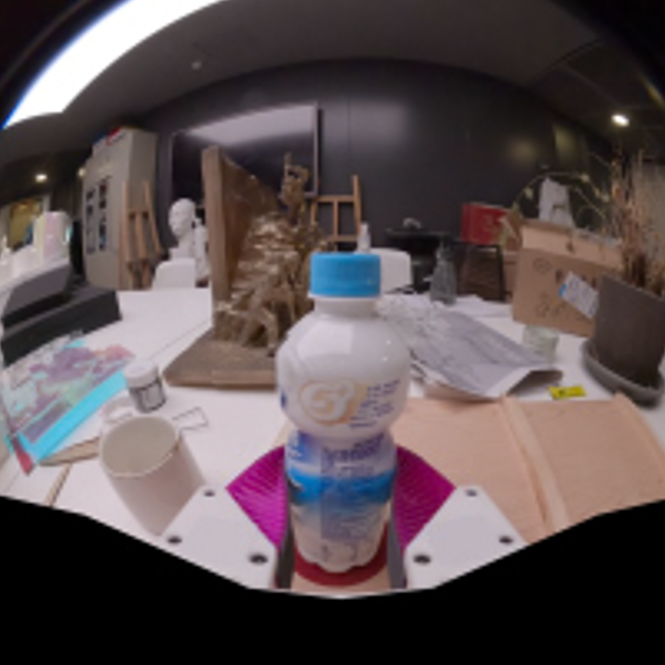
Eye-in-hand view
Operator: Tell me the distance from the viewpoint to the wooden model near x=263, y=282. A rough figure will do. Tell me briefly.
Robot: Somewhere near 44 cm.
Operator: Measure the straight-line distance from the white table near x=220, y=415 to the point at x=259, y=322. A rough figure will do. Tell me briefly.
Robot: Approximately 17 cm.
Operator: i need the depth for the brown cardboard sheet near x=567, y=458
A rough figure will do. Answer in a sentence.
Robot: It's 24 cm away.
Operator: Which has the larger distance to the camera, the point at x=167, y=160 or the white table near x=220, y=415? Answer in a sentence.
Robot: My answer is the point at x=167, y=160.
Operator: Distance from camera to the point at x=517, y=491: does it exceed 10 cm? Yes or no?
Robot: yes
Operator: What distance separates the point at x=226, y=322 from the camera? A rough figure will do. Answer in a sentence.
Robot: I'd estimate 51 cm.
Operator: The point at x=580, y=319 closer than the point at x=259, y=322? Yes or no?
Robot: no
